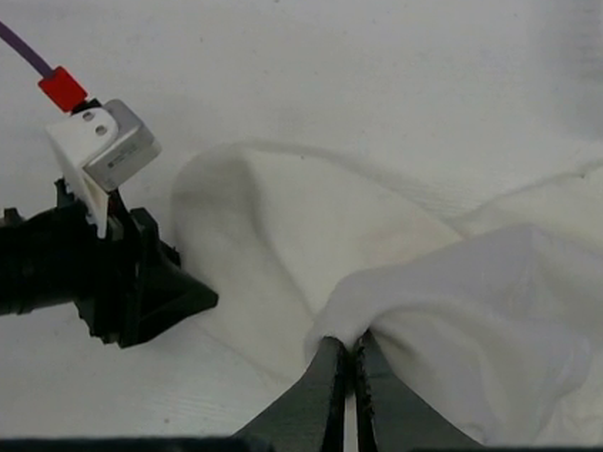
Would you say the point at column 586, row 197 or the point at column 255, row 93 is farther from the camera? the point at column 255, row 93
Which is the more distant of the point at column 476, row 167 and the point at column 32, row 191? the point at column 32, row 191
Tell me how far it is between the point at column 285, row 176 and the point at column 476, row 167. Round it. Say it as you would aloud. fifteen centimetres
Find out if the point at column 344, row 173 is farther than 20 centimetres from the camera yes
Please give distance of the point at column 586, row 197 from the point at column 415, row 72. Round it. Say it as you would aloud. seventeen centimetres
is the point at column 415, row 72 closer than 76 centimetres to the camera yes
how far is it the point at column 344, row 173 to the point at column 255, row 93
Round it. Say it as you would aloud. eleven centimetres
